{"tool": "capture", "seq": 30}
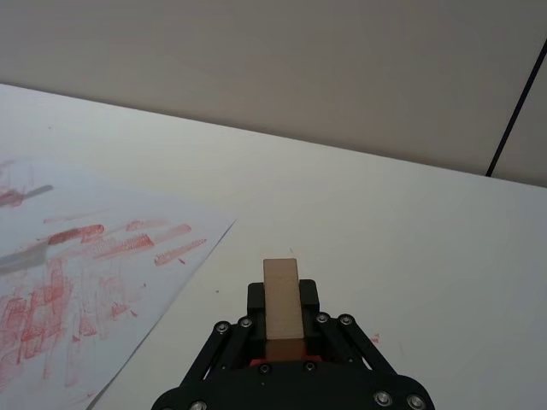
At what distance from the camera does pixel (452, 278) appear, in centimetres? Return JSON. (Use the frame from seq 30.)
{"value_cm": 24}

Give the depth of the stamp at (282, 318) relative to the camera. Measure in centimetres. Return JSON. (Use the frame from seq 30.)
{"value_cm": 15}

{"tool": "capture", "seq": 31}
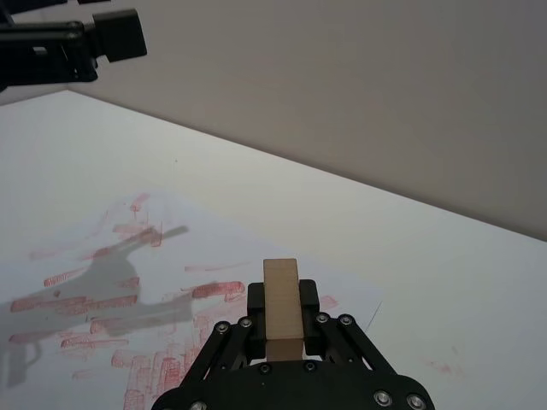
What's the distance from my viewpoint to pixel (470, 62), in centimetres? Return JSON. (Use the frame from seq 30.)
{"value_cm": 28}

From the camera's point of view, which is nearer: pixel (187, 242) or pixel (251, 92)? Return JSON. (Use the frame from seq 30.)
{"value": "pixel (187, 242)"}

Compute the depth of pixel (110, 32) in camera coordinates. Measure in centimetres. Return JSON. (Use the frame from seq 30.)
{"value_cm": 41}

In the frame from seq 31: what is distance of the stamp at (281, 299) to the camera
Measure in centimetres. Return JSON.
{"value_cm": 16}

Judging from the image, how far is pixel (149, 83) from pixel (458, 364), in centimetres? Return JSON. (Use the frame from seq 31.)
{"value_cm": 55}

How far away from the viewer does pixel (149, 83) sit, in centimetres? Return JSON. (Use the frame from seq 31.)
{"value_cm": 55}

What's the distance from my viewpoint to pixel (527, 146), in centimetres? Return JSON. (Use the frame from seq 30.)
{"value_cm": 30}

